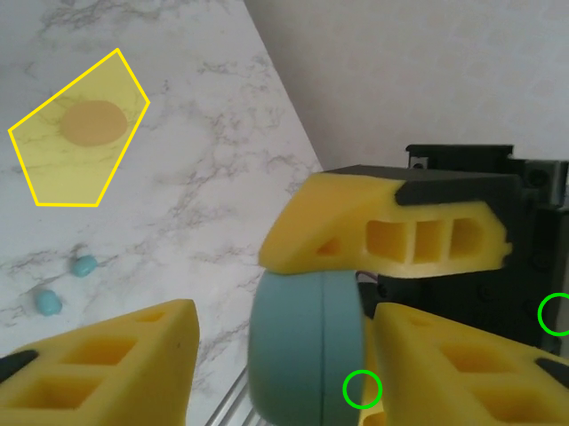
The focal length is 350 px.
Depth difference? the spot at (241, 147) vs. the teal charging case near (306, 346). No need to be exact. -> 0.45 metres
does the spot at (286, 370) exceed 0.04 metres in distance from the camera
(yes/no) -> yes
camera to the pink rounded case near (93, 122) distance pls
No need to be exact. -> 0.33 metres
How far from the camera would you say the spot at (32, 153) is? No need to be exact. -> 0.31 metres
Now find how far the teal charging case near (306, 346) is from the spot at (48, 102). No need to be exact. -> 0.37 metres
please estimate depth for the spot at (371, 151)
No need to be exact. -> 0.71 metres
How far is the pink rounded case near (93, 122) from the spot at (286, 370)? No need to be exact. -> 0.34 metres
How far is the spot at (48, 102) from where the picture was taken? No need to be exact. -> 0.33 metres
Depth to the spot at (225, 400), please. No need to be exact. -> 0.40 metres
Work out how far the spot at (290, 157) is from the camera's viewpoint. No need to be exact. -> 0.62 metres
